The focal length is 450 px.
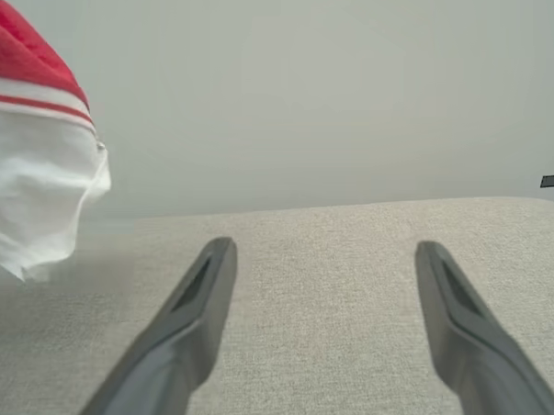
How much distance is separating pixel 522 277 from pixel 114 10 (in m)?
0.564

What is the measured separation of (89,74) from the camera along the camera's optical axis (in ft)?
2.060

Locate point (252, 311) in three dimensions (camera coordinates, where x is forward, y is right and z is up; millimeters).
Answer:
(320, -17, -74)

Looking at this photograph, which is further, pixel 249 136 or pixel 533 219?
pixel 249 136

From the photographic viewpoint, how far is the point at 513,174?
67.2 cm

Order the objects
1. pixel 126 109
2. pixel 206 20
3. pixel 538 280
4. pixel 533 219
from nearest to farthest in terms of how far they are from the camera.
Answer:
pixel 538 280
pixel 533 219
pixel 206 20
pixel 126 109

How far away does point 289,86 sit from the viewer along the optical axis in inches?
24.57

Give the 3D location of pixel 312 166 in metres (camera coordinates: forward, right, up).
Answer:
(0.678, 0.055, 0.061)

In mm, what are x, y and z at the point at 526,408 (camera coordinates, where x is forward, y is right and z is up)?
(61, 36, -29)

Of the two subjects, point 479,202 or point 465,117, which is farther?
point 465,117

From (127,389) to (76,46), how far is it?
25.25 inches

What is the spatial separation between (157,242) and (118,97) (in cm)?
30.5

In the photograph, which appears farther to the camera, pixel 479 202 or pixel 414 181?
pixel 414 181

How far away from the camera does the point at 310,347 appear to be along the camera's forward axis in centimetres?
28.5

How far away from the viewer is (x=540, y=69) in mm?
597

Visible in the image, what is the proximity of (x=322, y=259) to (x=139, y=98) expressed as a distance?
1.320 ft

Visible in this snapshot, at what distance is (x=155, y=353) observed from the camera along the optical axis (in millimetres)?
76

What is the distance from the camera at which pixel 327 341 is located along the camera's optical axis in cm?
29.0

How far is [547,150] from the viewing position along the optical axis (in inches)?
25.66

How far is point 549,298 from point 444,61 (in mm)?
390

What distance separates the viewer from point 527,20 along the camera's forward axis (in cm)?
56.9

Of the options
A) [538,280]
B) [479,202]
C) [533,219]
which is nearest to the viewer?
[538,280]

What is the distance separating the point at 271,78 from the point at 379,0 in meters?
0.173
